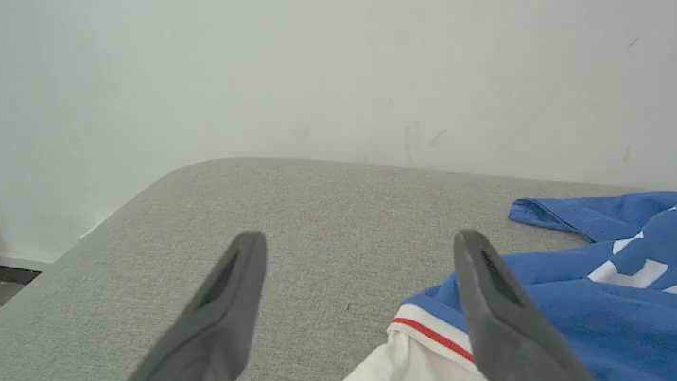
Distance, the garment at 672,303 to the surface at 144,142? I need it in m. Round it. 0.70
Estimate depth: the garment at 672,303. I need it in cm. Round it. 22
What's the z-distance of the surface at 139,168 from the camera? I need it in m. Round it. 0.75
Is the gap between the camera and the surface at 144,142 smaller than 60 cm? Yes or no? no
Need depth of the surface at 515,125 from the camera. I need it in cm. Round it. 56
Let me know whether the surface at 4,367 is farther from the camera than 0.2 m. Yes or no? yes
